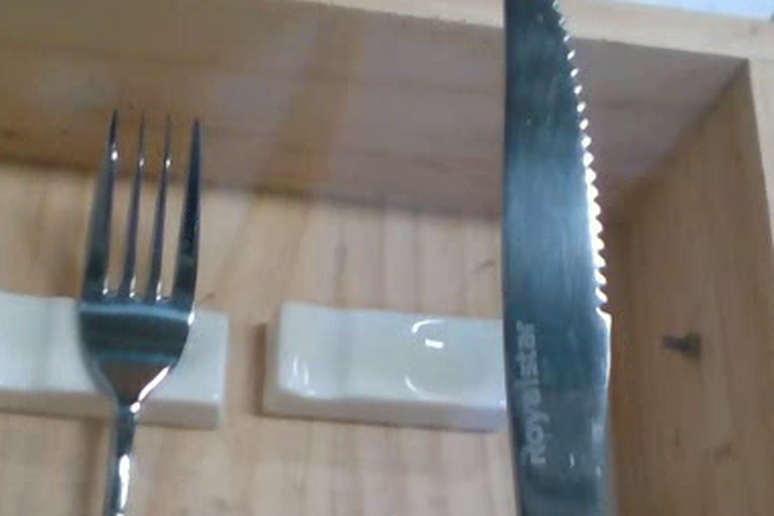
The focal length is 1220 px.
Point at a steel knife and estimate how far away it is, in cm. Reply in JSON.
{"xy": [550, 292], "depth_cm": 17.7}
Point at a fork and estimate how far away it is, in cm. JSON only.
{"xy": [126, 415], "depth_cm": 35.5}
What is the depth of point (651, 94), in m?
0.368
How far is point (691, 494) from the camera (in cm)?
35.6
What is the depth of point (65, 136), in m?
0.388
